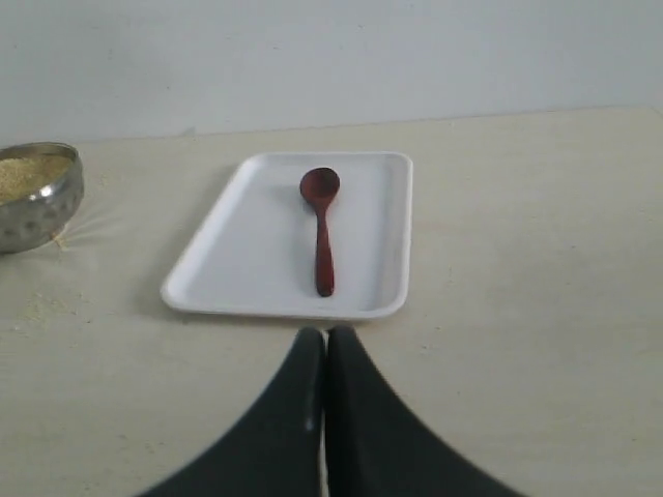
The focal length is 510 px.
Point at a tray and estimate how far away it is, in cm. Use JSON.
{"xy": [244, 264], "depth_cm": 44.5}
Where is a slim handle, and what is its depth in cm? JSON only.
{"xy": [323, 251], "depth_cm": 44.2}
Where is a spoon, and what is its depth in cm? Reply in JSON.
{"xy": [321, 183], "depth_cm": 52.5}
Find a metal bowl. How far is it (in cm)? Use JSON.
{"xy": [33, 217], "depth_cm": 45.4}
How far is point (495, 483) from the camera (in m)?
0.063
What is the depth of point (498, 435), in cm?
29.5
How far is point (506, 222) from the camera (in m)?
0.472
